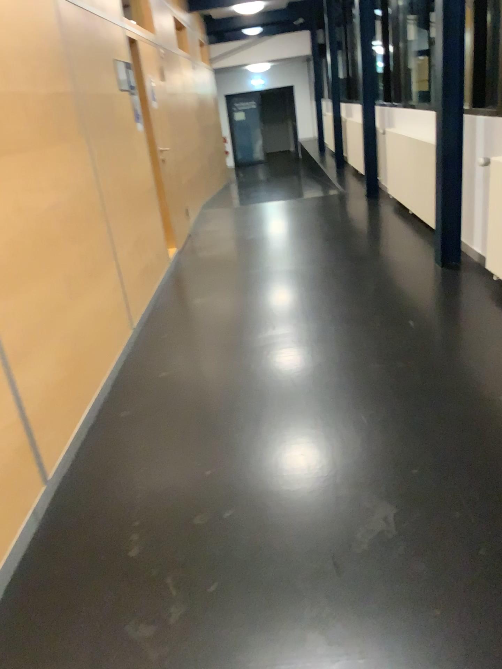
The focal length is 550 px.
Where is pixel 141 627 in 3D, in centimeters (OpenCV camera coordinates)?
(-32, 89, 165)

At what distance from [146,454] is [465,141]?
130 inches

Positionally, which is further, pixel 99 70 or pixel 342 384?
pixel 99 70

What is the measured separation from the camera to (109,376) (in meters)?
3.24

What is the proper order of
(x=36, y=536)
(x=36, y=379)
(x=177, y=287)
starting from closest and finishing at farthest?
(x=36, y=536)
(x=36, y=379)
(x=177, y=287)

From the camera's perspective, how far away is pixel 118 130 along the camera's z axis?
4012 mm

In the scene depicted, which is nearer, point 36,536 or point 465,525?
point 465,525

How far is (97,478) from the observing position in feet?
7.75

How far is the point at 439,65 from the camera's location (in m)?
4.20

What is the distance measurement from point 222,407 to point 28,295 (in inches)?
42.1

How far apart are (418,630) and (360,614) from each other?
160 millimetres

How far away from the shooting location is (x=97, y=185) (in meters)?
3.39

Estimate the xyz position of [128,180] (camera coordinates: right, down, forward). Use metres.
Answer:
(-0.91, -1.10, 4.14)

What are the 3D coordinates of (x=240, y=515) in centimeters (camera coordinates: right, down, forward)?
(-3, 69, 205)

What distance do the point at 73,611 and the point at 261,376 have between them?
1577mm

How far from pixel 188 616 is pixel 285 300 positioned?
8.88 feet

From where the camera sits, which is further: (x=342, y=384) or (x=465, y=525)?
(x=342, y=384)

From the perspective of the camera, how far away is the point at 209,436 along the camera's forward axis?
101 inches

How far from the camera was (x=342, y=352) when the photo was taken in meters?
3.19

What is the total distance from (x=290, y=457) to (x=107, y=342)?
4.89 ft

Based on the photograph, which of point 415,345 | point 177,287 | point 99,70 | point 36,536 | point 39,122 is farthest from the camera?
point 177,287

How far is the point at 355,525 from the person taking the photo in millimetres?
1922

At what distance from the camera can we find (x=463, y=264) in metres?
4.25
